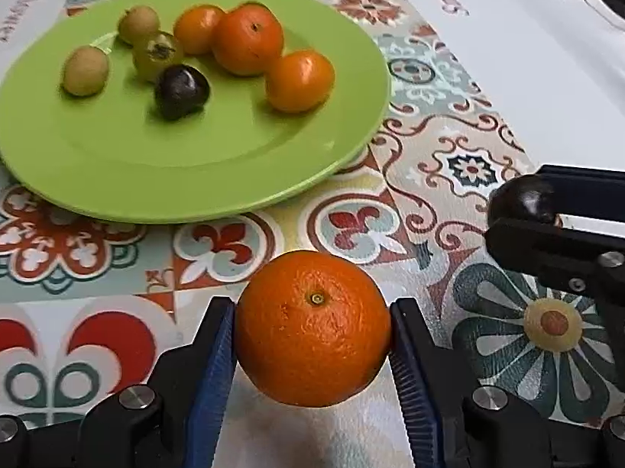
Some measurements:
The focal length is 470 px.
1. Mirror this picture across its vertical midline: is the green plate seen at (103,156) now left or right of centre?
right
2. If this photo were printed on thin paper and viewed from the front, which side would the green plate seen at (103,156) be on, right or left?
left
